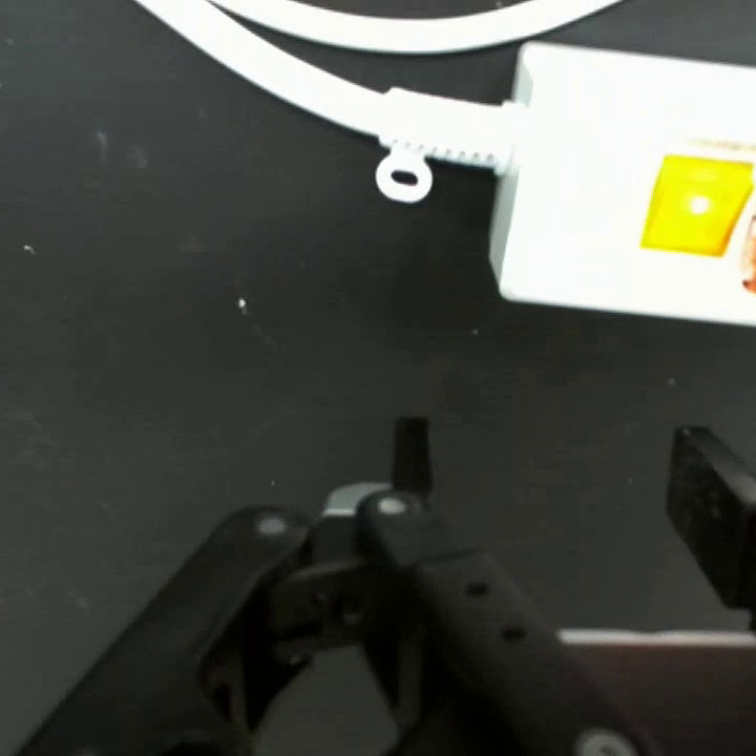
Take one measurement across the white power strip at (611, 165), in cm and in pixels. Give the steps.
Actual size ≈ 5.8 cm
Edges: (586, 307), (632, 53)
Apparent size = √((632 − 586)² + (307 − 53)²) = 258 px
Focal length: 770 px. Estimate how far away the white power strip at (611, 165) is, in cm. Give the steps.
Distance = focal length × actual size ÷ apparent size = 770 × 5.8 ÷ 258 = 17.3 cm
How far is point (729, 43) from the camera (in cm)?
18.0
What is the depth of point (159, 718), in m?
0.080
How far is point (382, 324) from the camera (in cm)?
22.0
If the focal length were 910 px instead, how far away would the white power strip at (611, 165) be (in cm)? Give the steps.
Distance = focal length × actual size ÷ apparent size = 910 × 5.8 ÷ 258 = 20.5 cm
